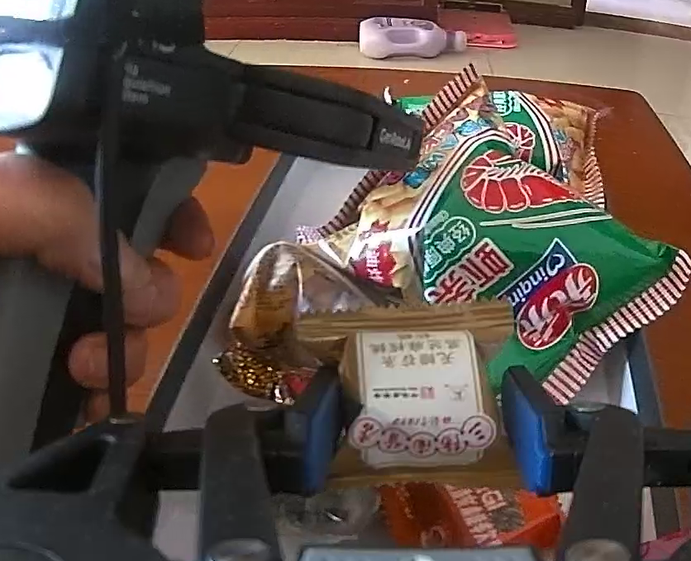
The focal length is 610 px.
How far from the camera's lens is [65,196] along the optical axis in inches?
5.35

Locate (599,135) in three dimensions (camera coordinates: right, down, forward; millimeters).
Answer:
(195, -111, 435)

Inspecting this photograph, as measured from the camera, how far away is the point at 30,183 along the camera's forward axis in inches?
5.20

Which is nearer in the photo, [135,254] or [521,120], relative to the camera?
[135,254]

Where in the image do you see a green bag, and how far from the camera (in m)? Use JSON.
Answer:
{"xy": [535, 251], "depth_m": 0.215}

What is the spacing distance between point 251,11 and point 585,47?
1174mm

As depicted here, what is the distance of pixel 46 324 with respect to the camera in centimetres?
14.4

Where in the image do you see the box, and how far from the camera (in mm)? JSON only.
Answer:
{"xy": [237, 259], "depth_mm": 273}

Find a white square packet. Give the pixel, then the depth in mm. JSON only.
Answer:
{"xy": [423, 396], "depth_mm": 116}

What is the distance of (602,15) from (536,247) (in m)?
2.414

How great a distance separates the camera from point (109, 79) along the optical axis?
0.416 ft

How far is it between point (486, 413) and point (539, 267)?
117mm

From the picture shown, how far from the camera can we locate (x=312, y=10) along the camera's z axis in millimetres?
1859

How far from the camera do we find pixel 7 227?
13.1cm

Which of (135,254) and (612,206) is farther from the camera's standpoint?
(612,206)

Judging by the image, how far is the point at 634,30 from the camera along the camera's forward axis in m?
2.166

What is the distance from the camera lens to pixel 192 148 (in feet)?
0.508

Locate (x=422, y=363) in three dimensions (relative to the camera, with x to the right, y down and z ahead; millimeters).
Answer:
(15, 16, 120)

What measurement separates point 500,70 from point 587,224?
1.668 m

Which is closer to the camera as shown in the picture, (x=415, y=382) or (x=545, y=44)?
(x=415, y=382)
